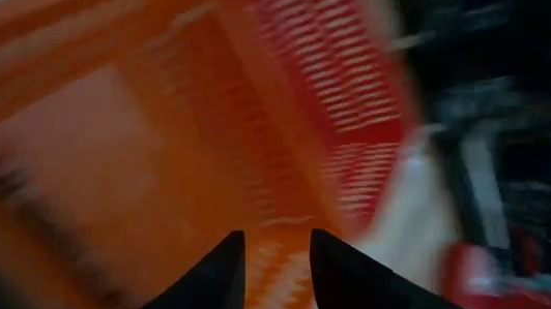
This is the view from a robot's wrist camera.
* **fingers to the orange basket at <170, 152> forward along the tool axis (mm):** 67
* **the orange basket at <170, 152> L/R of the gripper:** left
